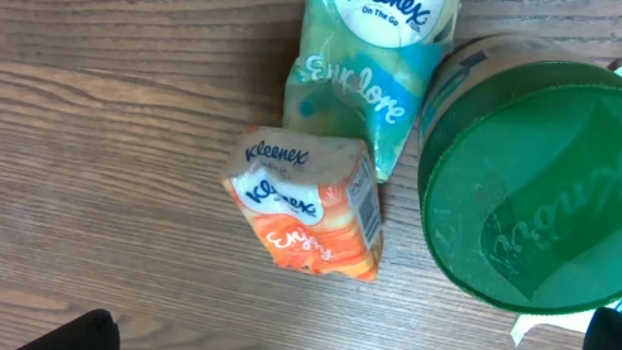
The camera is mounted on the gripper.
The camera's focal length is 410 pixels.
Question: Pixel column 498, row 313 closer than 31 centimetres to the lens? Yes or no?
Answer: Yes.

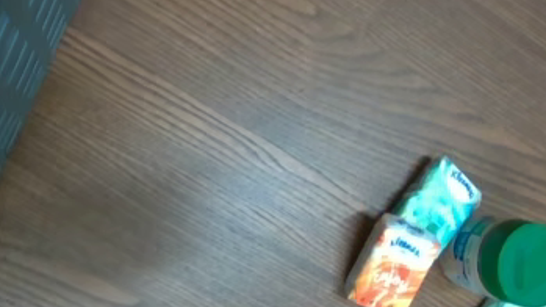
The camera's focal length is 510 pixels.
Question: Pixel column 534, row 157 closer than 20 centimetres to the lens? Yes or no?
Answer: No.

